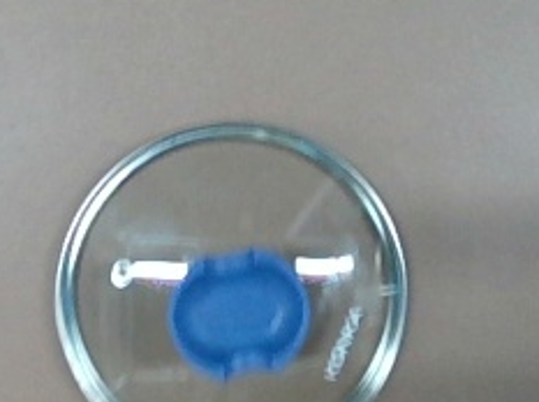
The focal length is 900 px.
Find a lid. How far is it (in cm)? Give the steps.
Pixel: (128, 241)
Edges: (54, 295), (408, 295)
Apparent size = 408 − 54 = 354 px
Actual size ≈ 17.6 cm
Distance from the camera = focal length × actual size ÷ apparent size = 900 × 17.6 ÷ 354 = 44.7 cm
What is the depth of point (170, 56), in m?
0.433
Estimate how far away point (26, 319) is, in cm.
45.3
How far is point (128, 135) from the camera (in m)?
0.439
